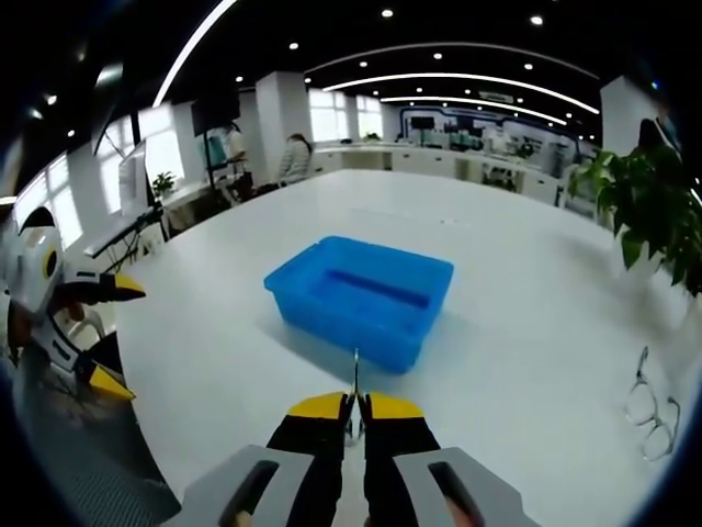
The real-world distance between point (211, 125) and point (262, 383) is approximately 1970 mm.
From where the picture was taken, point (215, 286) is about 322 mm away.
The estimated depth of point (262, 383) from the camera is 187 mm.
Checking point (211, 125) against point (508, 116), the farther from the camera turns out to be point (508, 116).
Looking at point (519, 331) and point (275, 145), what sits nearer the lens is point (519, 331).
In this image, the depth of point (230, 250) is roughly 421 mm.
